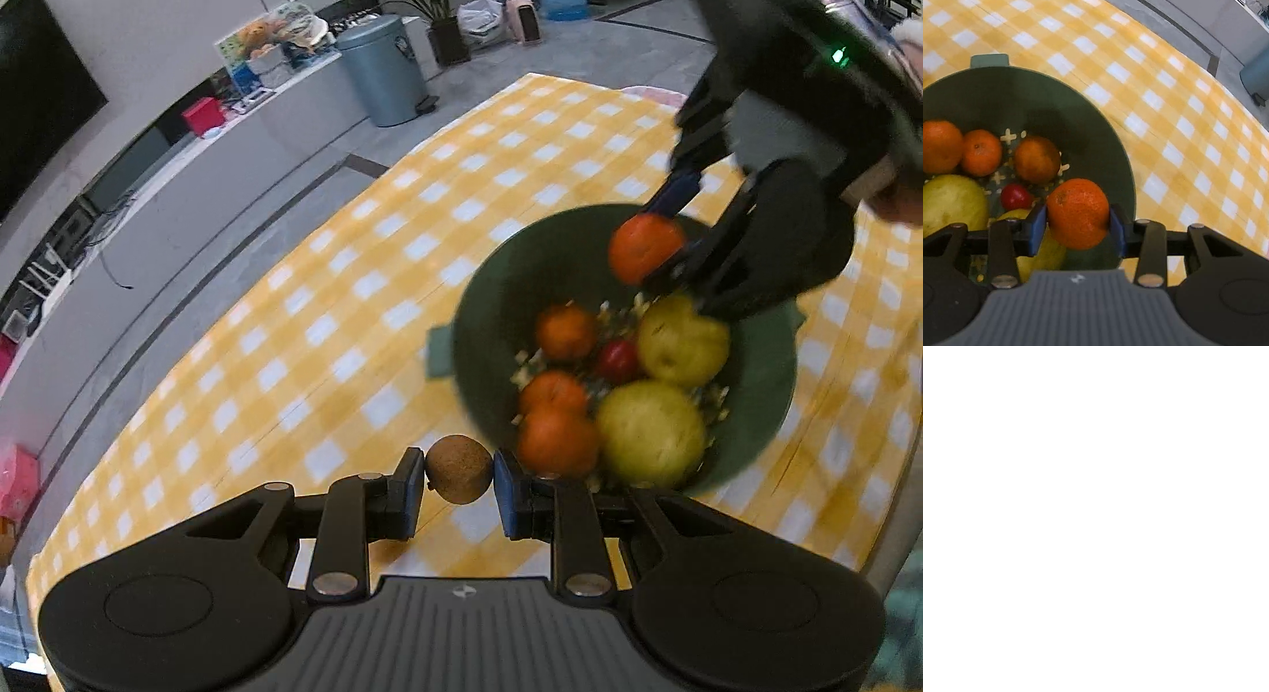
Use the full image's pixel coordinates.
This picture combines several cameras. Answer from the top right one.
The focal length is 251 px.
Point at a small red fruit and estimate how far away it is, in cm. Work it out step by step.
Pixel: (1015, 197)
Edges: (1000, 198), (1031, 194)
Apparent size = √((1031 − 1000)² + (198 − 194)²) = 31 px
Physical size ≈ 2.8 cm
Distance from the camera = focal length × physical size ÷ apparent size = 251 × 2.8 ÷ 31 = 22.7 cm
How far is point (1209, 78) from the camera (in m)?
0.403
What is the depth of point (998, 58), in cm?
19.1
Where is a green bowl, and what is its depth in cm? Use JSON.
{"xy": [1002, 82], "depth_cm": 19.8}
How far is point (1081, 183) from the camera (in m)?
0.150
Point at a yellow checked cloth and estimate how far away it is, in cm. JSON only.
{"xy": [1068, 26], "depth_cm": 34.4}
